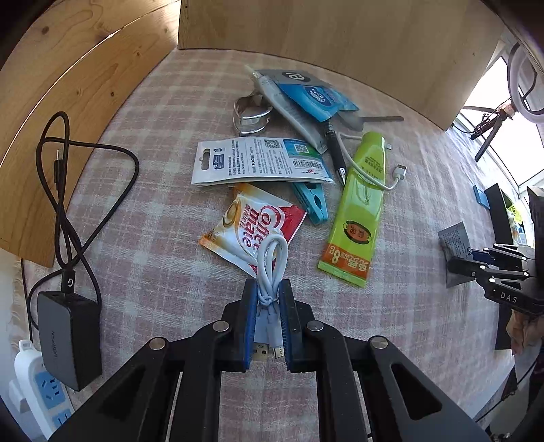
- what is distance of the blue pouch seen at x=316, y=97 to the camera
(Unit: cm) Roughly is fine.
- Approximately 21 cm.
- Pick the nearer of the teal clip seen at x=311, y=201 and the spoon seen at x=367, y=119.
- I'd say the teal clip.
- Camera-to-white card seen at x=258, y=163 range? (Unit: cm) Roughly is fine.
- The camera is 17 cm from the white card seen at x=258, y=163.
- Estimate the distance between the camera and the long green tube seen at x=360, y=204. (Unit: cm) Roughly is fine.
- I'd say 19 cm.
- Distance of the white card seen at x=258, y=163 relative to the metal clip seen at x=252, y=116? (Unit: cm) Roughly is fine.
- They're about 6 cm apart.
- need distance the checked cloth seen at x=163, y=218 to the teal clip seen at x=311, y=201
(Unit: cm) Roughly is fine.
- 12 cm
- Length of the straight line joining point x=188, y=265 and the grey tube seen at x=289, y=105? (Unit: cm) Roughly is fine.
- My estimate is 19 cm.
